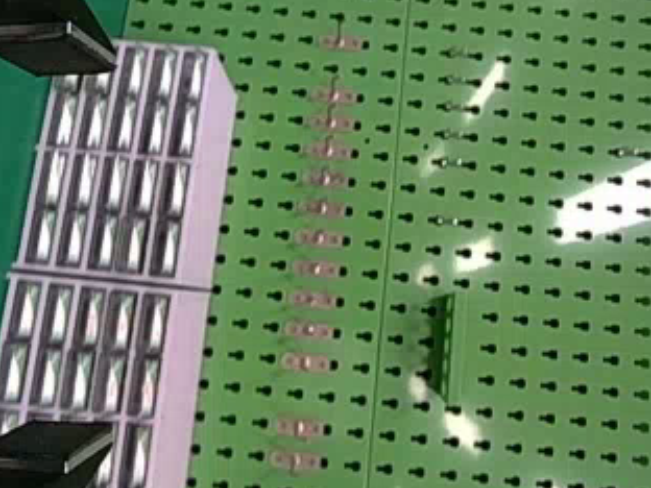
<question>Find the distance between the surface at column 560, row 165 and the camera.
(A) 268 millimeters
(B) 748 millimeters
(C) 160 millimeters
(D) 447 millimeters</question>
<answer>(B)</answer>
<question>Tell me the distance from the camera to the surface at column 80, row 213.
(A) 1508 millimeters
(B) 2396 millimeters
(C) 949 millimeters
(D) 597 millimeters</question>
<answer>(D)</answer>
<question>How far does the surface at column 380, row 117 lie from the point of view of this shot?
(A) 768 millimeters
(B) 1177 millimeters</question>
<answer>(A)</answer>
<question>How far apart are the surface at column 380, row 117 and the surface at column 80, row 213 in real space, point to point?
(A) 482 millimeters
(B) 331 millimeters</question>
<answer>(A)</answer>
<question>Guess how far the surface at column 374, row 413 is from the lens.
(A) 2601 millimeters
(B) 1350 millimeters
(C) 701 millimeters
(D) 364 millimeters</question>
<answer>(C)</answer>
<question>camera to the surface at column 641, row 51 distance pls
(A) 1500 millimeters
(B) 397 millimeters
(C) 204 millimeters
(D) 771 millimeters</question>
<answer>(D)</answer>
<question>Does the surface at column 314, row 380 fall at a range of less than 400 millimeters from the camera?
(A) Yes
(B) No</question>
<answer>(B)</answer>
